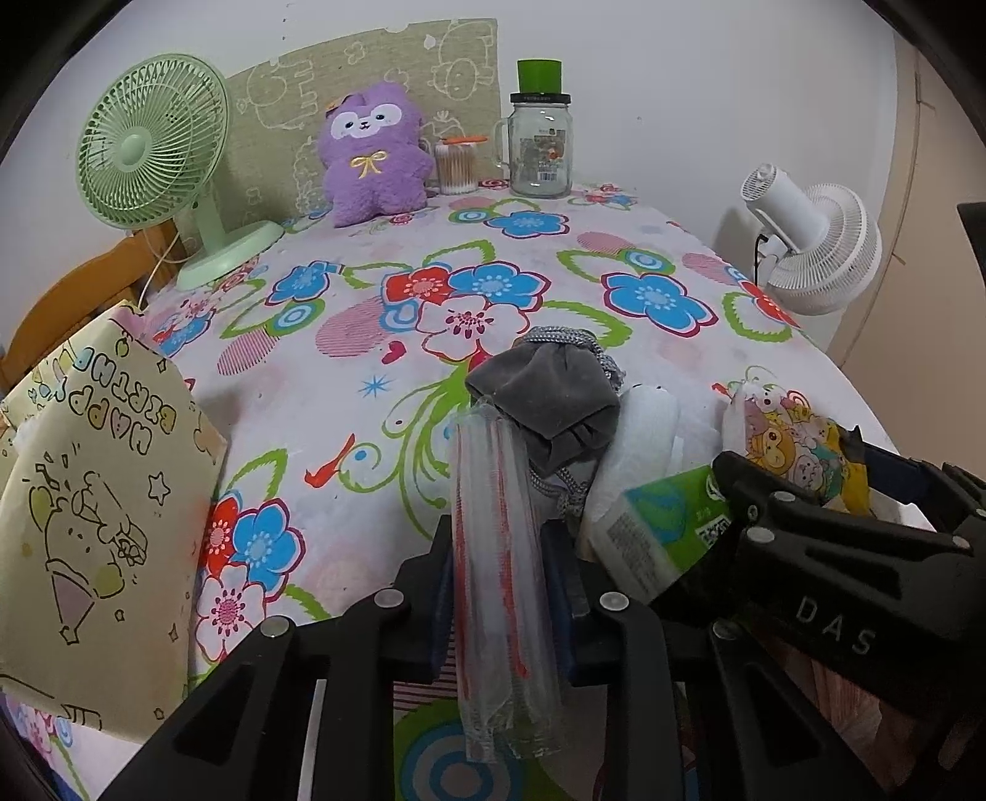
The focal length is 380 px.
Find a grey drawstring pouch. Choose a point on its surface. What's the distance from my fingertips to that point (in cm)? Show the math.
Where the fingertips would meet: at (495, 529), depth ≈ 13.1 cm
Grey drawstring pouch: at (549, 395), depth ≈ 12.7 cm
Forward = object depth - fingertip depth = 12.7 - 13.1 = -0.4 cm
Right of the fingertips ≈ 1.8 cm
Down from the fingertips ≈ -4.7 cm
Total distance = sqrt(forward^2 + right^2 + down^2) = sqrt((-0.4)^2 + 1.8^2 + (-4.7)^2) = 5.0 cm
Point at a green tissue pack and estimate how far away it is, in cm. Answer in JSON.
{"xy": [660, 524], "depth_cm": 9.6}
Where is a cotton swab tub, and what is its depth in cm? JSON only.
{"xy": [456, 164], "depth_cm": 40.1}
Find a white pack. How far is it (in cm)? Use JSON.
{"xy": [641, 444], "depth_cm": 13.1}
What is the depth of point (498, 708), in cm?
6.7
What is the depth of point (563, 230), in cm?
31.6
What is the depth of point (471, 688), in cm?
7.1
